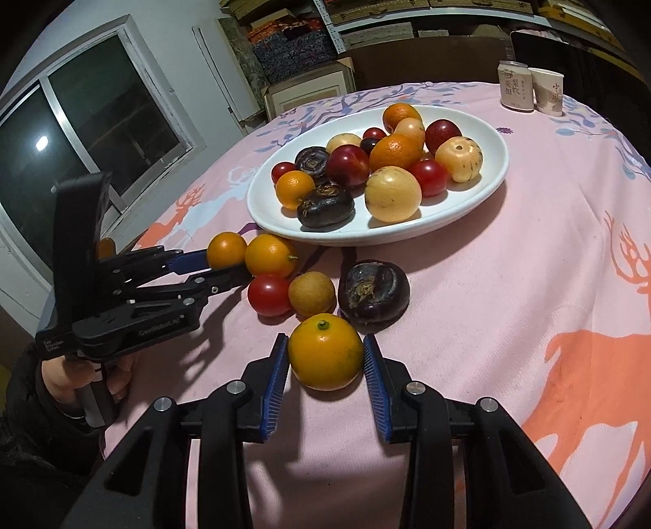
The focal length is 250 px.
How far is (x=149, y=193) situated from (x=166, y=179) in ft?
0.409

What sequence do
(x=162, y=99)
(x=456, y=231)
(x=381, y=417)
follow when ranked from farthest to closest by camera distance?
(x=162, y=99) > (x=456, y=231) > (x=381, y=417)

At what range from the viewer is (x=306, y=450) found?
0.104 meters

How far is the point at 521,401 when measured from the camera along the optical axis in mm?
78

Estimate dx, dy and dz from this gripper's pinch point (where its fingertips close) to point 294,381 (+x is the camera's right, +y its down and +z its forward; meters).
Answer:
(-0.019, 0.022, 0.003)

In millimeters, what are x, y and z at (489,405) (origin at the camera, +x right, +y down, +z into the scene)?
(52, 41, 61)

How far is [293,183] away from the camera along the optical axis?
20.5 centimetres

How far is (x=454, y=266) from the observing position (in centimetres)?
14.2

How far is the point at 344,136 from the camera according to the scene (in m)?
0.233

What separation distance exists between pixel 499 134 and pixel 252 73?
1.780 m

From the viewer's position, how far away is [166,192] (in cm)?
110.0

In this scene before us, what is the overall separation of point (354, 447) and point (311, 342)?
5.7 cm

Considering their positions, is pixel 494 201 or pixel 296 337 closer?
pixel 296 337

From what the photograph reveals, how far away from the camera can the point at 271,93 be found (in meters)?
1.275

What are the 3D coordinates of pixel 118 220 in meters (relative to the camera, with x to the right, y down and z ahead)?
(-1.052, -0.286, 0.914)

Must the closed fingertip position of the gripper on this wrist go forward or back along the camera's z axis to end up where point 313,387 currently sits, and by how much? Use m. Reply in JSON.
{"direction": "back", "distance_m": 0.021}

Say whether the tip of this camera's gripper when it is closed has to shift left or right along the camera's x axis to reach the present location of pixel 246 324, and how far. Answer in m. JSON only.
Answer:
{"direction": "left", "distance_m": 0.060}

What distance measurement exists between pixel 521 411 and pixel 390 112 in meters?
0.283

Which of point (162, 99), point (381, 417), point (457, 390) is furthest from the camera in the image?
point (162, 99)

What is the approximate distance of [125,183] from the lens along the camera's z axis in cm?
95.0

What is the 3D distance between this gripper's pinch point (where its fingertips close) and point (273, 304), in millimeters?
46

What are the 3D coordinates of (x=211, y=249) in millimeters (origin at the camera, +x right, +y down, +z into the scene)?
(-94, -23, 187)

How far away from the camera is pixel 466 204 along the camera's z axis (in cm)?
12.5

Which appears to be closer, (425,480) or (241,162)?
(425,480)

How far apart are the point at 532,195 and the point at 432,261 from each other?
0.391 ft

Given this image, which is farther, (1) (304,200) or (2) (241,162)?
(2) (241,162)

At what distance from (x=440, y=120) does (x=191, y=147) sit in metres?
1.494
